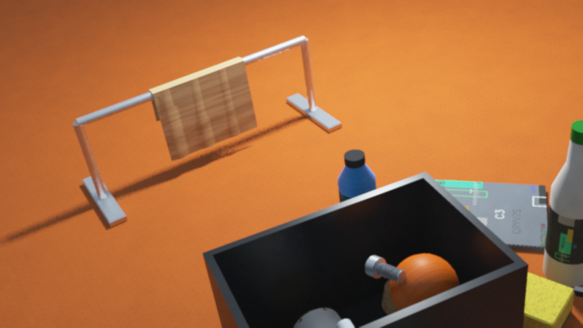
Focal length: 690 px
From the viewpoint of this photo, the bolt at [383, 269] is 79.9 centimeters away.
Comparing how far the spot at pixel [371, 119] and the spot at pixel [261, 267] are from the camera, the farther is the spot at pixel [371, 119].
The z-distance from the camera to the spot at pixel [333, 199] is 114.0 centimeters.
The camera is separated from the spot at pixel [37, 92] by 162.1 centimeters.
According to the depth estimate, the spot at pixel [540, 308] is 84.2 centimeters from the camera.
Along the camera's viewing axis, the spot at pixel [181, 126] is 121.4 centimeters out.
